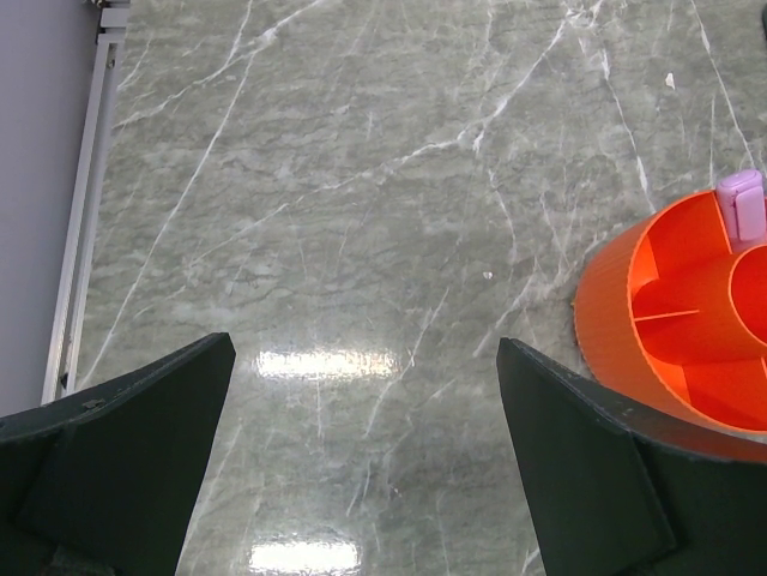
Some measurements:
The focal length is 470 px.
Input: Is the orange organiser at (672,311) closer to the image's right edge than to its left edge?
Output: Yes
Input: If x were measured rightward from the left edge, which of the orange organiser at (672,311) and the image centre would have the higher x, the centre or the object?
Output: The object
